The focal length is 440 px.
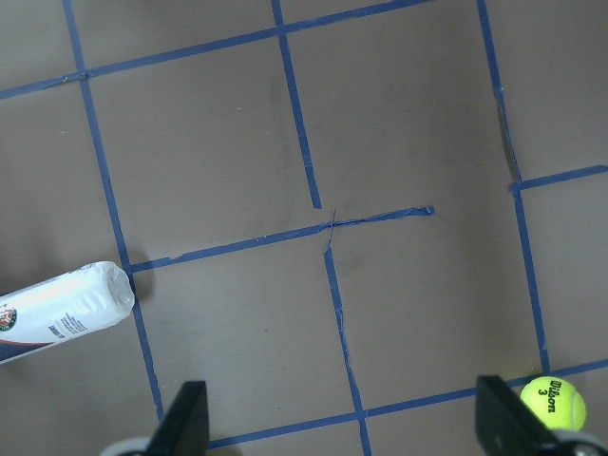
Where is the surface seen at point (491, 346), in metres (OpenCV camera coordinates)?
(0.231, 0.145, 0.547)

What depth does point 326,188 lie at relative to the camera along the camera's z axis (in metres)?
0.533

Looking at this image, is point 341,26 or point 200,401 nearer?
point 200,401

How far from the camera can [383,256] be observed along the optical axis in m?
0.539

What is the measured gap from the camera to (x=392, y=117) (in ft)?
1.724

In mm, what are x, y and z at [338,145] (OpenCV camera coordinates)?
(40, -100, 528)

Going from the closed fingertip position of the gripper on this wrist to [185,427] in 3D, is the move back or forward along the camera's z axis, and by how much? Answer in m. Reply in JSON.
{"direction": "back", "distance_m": 0.041}

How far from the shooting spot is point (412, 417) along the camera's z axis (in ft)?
1.820

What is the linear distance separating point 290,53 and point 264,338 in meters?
0.346

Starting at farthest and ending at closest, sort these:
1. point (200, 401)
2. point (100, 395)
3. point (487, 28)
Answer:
point (100, 395)
point (487, 28)
point (200, 401)

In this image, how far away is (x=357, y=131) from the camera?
1.729ft

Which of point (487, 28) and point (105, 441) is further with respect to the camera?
point (105, 441)

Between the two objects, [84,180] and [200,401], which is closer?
[200,401]

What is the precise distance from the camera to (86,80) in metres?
0.524

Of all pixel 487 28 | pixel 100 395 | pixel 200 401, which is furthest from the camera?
pixel 100 395

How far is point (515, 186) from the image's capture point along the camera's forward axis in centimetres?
53.1

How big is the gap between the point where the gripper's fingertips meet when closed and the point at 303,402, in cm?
42.5

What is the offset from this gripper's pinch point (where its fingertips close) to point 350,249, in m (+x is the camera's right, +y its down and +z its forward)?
(0.042, -0.033, 0.378)

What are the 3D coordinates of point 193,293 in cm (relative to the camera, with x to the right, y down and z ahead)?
(-13.8, 7.8, 54.3)

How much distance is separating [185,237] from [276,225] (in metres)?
0.112

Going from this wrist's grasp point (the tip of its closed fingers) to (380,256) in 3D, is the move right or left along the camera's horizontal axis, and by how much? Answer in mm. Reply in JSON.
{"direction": "right", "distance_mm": 80}

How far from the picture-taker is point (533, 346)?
54.7 centimetres

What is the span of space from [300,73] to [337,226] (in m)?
0.187

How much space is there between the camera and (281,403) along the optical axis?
1.818ft

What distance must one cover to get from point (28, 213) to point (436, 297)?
510mm

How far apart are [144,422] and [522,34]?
660 millimetres

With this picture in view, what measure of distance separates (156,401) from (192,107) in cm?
36.6
